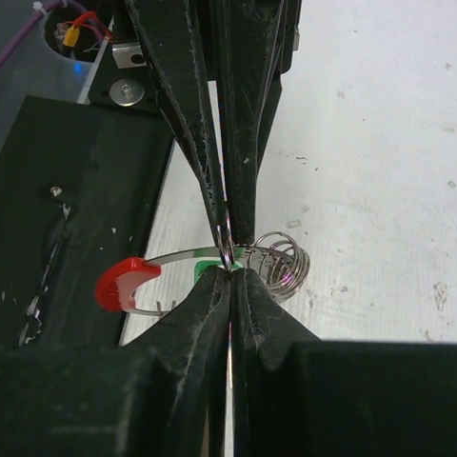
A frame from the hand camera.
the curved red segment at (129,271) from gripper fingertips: 1.7 inches
